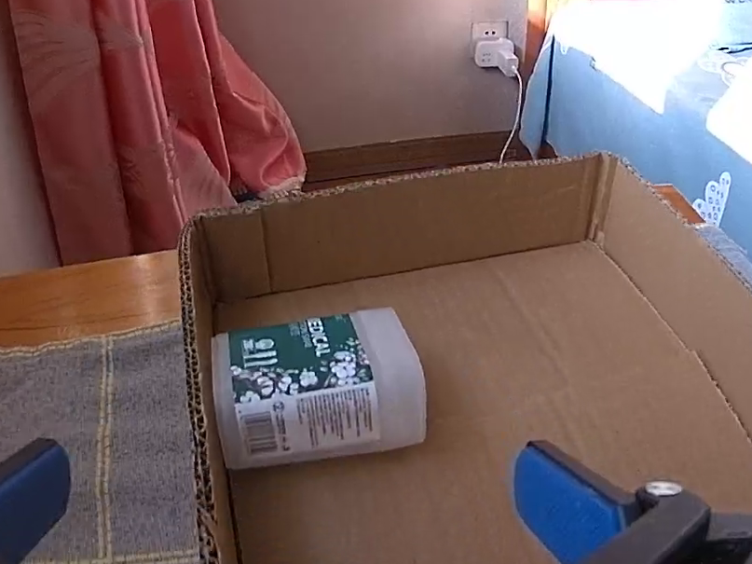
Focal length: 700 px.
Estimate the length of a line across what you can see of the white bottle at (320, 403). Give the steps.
Real size ≈ 6.1 cm
Edge pixels: (308, 319), (328, 457)
Apparent size = √((328 - 308)² + (457 - 319)²) = 139 px
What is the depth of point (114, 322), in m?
0.40
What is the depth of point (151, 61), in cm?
83.8
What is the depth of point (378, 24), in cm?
138.2
